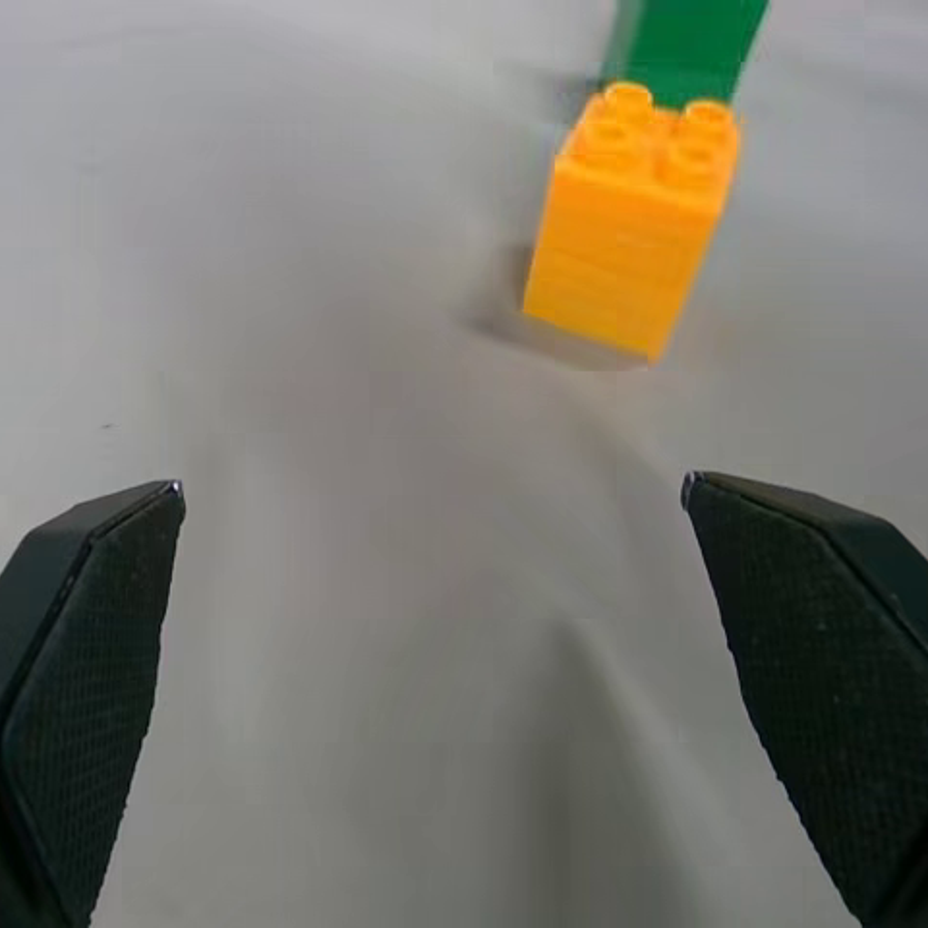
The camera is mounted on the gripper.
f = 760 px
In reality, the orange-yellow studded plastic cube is 3.1 centimetres wide.
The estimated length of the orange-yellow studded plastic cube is 4.7 centimetres.
